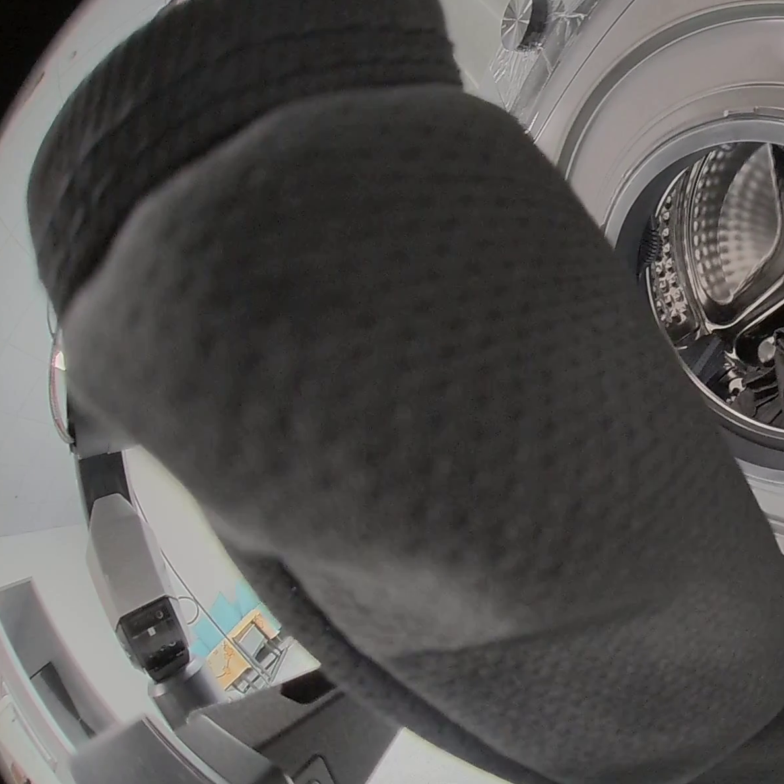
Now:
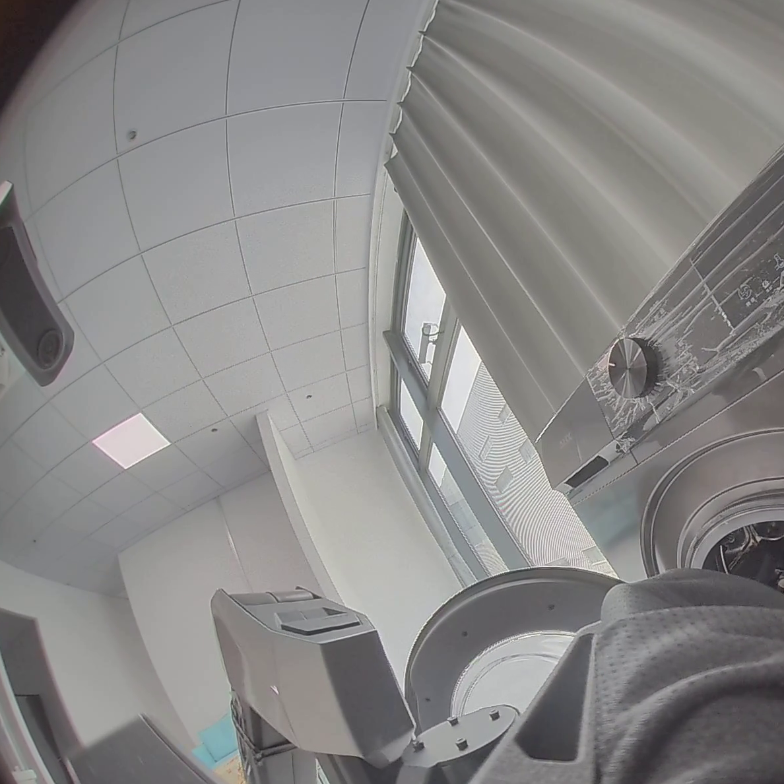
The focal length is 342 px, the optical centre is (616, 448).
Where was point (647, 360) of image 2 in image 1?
[533, 9]
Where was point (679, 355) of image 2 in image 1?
out of view
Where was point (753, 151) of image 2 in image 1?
out of view
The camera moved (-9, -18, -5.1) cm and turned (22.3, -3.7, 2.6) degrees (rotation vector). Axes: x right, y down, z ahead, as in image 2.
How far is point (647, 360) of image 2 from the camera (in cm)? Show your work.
In image 1: (533, 9)
Lens distortion: too large to triangulate
Depth ≈ 30.1 cm
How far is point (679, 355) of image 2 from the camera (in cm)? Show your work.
In image 1: out of view, so can't triangulate
Depth ≈ 28.6 cm
